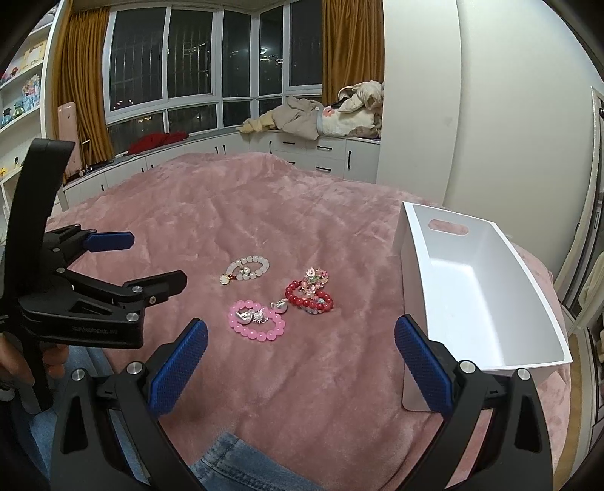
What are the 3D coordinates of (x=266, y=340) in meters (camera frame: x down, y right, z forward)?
(0.106, -0.042, 0.262)

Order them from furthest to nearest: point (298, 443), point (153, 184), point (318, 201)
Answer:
point (153, 184)
point (318, 201)
point (298, 443)

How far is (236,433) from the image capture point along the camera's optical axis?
0.17 m

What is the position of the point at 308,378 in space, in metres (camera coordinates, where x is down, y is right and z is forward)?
(0.133, 0.008, 0.218)

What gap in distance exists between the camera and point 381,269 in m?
0.35

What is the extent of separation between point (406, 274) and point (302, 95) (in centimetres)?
244.1

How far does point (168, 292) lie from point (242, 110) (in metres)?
3.06

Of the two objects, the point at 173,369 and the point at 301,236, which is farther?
the point at 301,236

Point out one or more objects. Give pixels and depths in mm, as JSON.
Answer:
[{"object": "white bin", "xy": [480, 287], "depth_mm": 304}, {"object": "pendant", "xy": [248, 269], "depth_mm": 369}]

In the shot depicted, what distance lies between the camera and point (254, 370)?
22.6 centimetres

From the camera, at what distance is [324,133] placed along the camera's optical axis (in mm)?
1515

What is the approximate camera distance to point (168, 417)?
16.6 centimetres

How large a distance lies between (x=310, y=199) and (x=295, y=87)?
2223 millimetres

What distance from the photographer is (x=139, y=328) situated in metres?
0.09

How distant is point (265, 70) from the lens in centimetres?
219.4

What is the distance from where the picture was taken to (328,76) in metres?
1.69

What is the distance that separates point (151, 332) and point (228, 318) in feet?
0.38

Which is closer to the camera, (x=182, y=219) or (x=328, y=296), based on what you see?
(x=328, y=296)
